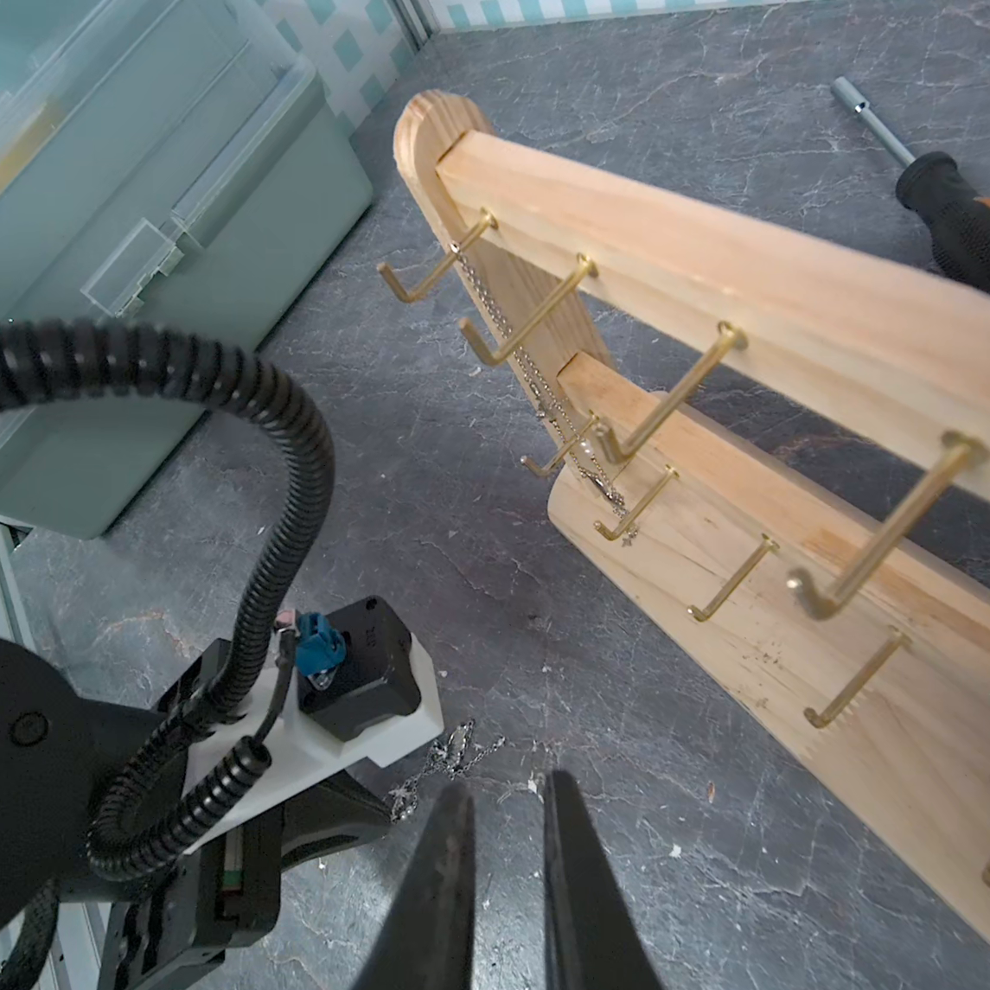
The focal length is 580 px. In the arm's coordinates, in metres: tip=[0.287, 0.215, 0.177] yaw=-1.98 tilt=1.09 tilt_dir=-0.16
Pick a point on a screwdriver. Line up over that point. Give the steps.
Screwdriver: pixel (986, 246)
Going straight down, the gripper lands at: (691, 876)
Gap right in the image ≈ 0.165 m
Gap up in the image ≈ 0.214 m
Image right, in the arm's axes = (cos(yaw), sin(yaw)) = (cos(-1.98), sin(-1.98)) = (-0.398, -0.917)
Image up, in the arm's axes = (-sin(yaw), cos(yaw)) = (0.917, -0.398)
Move = gap right × image right + gap up × image up = 0.165 × (-0.398, -0.917) + 0.214 × (0.917, -0.398) = (0.131, -0.236) m
Target = tip + move = (0.287, 0.215) + (0.131, -0.236) = (0.418, -0.021) m
Distance to move = √(0.131² + (-0.236)²) = 0.270 m
Already lined up (within 0.02 m)? 0.270 ≥ 0.02, so no
